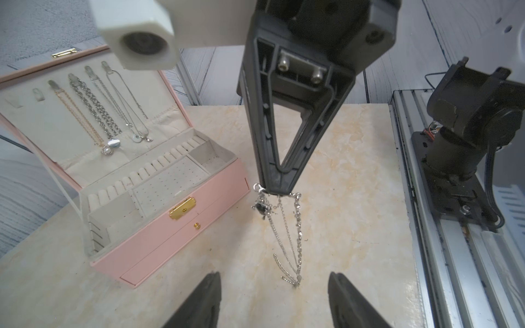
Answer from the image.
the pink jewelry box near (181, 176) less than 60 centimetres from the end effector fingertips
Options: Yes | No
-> Yes
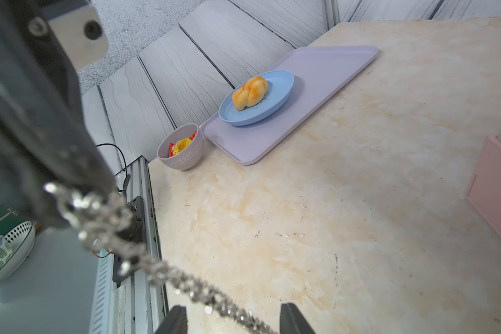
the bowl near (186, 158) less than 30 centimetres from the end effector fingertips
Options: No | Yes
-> No
